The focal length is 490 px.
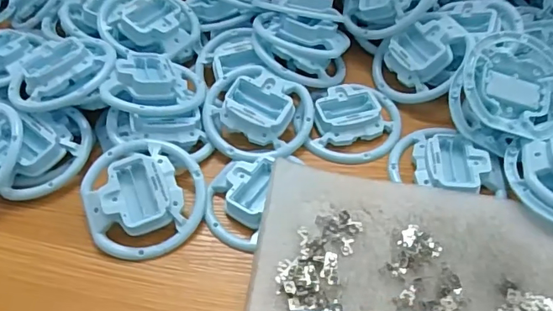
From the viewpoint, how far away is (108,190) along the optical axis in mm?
399

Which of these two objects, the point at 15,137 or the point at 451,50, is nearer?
the point at 15,137

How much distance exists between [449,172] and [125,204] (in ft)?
0.91

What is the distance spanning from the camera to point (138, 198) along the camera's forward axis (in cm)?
40.1

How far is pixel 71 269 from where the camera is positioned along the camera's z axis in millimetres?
390

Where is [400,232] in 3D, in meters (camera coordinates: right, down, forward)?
(0.101, 0.062, 0.398)

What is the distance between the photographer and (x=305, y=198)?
40.8 centimetres

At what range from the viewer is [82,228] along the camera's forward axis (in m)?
0.41

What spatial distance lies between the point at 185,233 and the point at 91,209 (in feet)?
0.26

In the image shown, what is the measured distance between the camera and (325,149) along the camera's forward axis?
46.0cm

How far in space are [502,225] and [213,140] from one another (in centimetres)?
25.9

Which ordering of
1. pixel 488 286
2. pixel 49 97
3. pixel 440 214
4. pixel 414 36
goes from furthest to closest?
pixel 414 36, pixel 49 97, pixel 440 214, pixel 488 286

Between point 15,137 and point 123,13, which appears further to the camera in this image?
point 123,13

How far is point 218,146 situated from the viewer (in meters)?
0.46

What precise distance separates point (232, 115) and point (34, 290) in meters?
0.22

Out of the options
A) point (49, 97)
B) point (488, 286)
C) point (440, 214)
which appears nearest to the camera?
point (488, 286)

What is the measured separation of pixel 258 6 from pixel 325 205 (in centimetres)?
24.4

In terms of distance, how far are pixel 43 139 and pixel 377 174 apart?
11.86 inches

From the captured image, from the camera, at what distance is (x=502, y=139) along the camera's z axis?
449mm

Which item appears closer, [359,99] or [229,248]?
[229,248]

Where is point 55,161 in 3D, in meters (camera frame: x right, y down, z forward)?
(-0.198, 0.006, 0.438)

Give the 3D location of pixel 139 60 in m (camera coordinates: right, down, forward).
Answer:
(-0.132, -0.091, 0.473)

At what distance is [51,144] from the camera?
435mm
